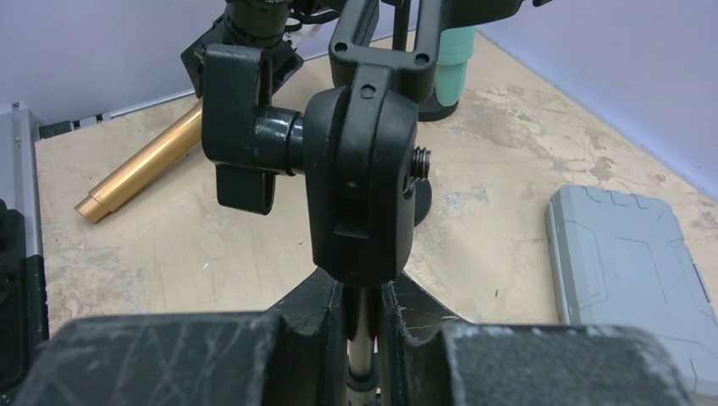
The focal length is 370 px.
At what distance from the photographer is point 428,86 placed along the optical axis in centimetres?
9.8

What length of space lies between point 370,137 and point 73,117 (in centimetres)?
64.6

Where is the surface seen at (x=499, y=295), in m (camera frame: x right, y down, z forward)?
(0.133, 0.087, 0.364)

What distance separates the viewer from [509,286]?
37.0cm

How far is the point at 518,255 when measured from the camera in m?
0.391

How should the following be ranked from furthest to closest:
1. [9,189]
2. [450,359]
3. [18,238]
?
[9,189], [18,238], [450,359]

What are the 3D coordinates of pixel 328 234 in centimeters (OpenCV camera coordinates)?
(-0.8, 0.6, 7.9)

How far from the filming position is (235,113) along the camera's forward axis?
0.090 m

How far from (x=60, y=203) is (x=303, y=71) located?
0.365m

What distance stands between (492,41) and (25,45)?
2.309ft

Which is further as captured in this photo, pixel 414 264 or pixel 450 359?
pixel 414 264

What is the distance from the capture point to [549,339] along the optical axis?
0.033m

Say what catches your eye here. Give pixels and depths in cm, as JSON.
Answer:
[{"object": "stand", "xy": [360, 181], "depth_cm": 7.1}]

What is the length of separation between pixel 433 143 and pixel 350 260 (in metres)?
0.431

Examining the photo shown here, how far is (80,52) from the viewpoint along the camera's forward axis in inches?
19.20

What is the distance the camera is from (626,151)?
0.491m

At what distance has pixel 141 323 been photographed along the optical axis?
34 millimetres

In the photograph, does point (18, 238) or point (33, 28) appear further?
point (33, 28)
